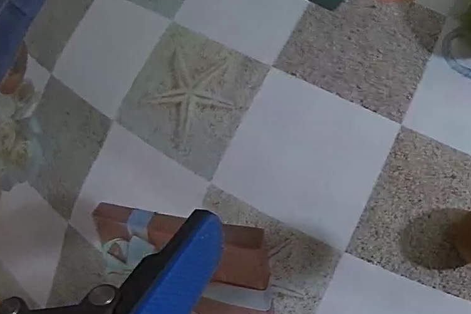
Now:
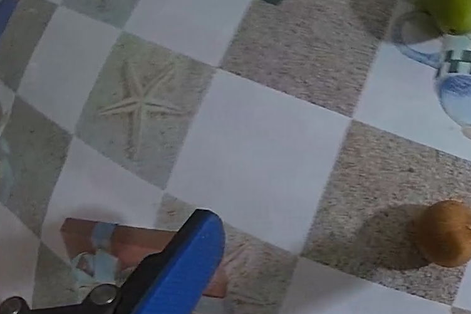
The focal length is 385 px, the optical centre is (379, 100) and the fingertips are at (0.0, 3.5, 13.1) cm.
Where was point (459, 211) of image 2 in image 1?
out of view
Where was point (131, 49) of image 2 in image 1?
[180, 41]
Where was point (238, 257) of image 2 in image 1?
[282, 251]
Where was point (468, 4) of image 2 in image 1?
out of view
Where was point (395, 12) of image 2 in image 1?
[445, 28]
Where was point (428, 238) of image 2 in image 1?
[467, 240]
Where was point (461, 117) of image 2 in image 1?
out of view
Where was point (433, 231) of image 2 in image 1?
out of view
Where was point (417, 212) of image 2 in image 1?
[458, 216]
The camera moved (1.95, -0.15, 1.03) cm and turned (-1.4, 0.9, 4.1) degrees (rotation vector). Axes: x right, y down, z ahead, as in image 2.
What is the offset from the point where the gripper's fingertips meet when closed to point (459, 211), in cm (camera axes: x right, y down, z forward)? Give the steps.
Same point in image 1: out of view, so can't triangulate
Estimated depth ≈ 13.6 cm
Right of the camera ≈ 3.0 cm
Down from the camera ≈ 4.1 cm
From the fingertips = (right, down, depth) - fingertips = (3.0, 4.1, 13.6) - (0.0, 3.5, 13.1) = (3.0, 0.6, 0.5) cm
Between the fingers? maybe
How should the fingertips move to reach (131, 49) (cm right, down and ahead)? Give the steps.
Same point in image 1: (180, 41)
Lens distortion: too large to triangulate
Estimated depth ≈ 16.7 cm
Right of the camera ≈ -12.7 cm
Down from the camera ≈ -2.6 cm
From the fingertips = (right, down, depth) - fingertips = (-12.7, -2.6, 16.7) - (0.0, 3.5, 13.1) = (-12.7, -6.1, 3.6) cm
Between the fingers? no
